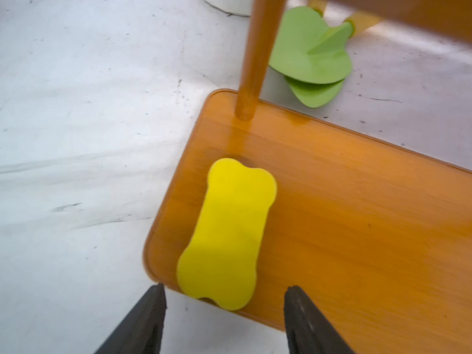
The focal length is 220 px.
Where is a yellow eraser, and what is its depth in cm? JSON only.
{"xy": [216, 264], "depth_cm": 10.8}
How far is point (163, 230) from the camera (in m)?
0.137
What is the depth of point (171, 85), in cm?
18.0
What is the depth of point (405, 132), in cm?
18.2
